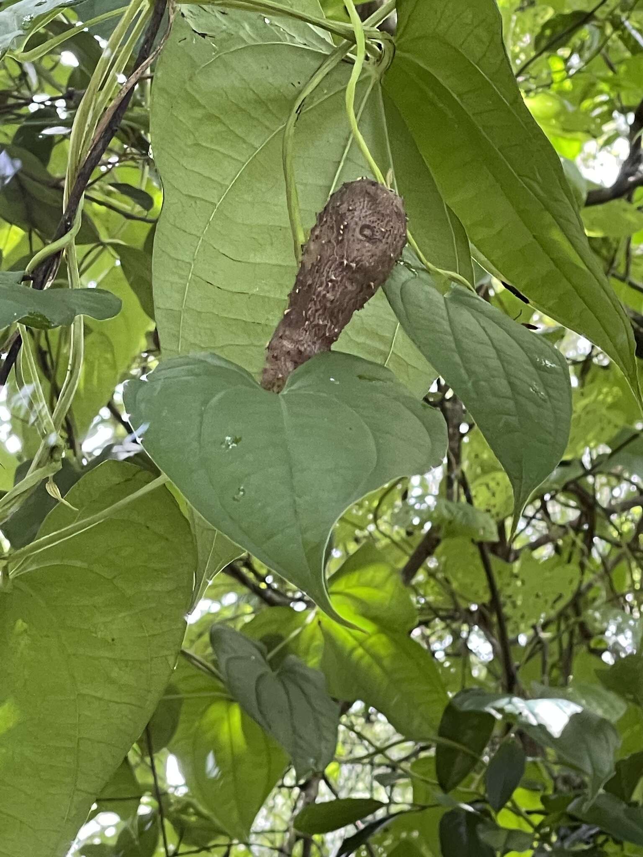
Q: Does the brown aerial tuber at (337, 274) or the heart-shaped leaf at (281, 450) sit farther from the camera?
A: the brown aerial tuber
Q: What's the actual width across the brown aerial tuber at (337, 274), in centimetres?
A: 2.6 centimetres
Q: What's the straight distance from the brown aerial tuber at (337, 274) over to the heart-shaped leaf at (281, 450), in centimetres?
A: 9.3 centimetres
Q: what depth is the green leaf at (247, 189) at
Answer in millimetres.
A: 498 millimetres
